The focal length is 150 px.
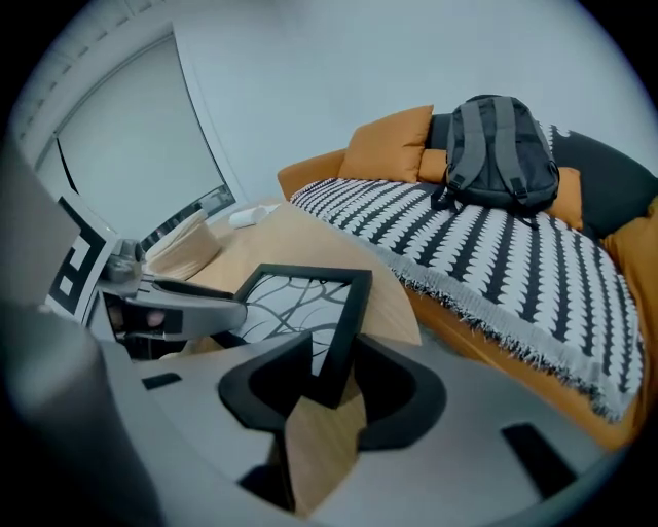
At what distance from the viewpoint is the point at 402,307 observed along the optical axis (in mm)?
116

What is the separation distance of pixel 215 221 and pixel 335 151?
83.3 centimetres

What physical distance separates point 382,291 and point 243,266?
0.23 meters

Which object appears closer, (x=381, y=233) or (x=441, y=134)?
(x=381, y=233)

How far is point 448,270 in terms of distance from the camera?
226mm

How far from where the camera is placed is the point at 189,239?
248 mm

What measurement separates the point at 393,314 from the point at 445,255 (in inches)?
8.40

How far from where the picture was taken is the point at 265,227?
1.147 feet

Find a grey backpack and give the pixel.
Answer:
(500,149)

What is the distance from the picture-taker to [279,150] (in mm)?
1267

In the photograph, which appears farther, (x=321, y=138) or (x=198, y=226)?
(x=321, y=138)

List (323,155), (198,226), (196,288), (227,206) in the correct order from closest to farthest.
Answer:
(196,288)
(198,226)
(323,155)
(227,206)

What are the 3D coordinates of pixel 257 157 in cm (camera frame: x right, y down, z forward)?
(-69.5, -97.5, 122.4)

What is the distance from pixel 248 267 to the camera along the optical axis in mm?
232

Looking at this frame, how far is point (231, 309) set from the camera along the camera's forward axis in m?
0.12

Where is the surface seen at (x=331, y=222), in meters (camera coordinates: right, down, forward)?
(0.002, -0.125, 0.500)

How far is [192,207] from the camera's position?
1286 mm

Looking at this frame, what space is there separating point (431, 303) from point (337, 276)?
0.662ft
